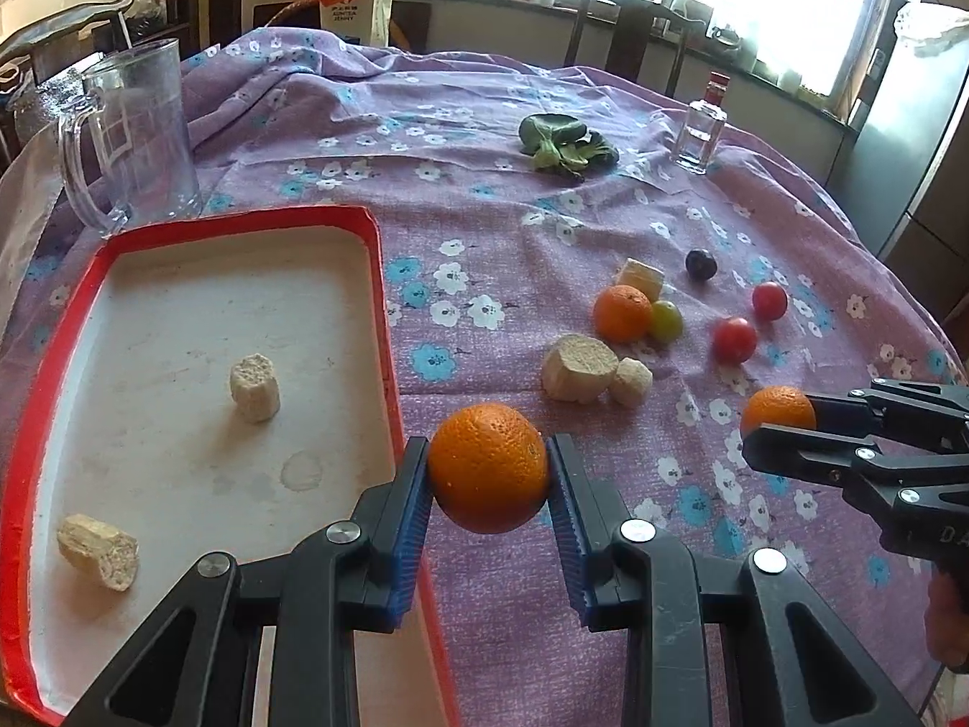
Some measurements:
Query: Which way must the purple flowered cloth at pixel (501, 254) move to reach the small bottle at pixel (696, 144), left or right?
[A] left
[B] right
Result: [B] right
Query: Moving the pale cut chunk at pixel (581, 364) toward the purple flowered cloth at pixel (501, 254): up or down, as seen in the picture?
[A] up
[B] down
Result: [A] up
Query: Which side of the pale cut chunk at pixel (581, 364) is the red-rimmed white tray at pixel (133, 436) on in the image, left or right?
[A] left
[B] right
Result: [A] left
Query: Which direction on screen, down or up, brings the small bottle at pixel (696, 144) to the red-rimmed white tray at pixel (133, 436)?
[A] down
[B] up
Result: [A] down
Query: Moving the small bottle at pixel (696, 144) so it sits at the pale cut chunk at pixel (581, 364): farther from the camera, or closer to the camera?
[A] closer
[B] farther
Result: [A] closer
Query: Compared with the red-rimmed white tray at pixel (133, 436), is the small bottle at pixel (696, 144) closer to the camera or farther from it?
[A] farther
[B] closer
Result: [A] farther
